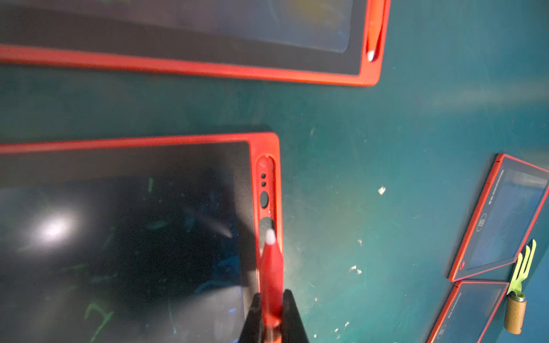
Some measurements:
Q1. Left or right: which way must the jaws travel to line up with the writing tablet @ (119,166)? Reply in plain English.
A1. In the photo, the writing tablet @ (119,166) is found to the left of the gripper.

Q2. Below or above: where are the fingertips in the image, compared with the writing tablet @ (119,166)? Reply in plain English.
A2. The fingertips appear below the writing tablet @ (119,166) in the image.

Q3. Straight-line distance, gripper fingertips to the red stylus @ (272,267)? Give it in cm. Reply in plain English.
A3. Right now, the red stylus @ (272,267) is 2.3 centimetres from the gripper tips.

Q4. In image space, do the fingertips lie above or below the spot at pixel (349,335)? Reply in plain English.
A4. The fingertips appear above the spot at pixel (349,335) in the image.

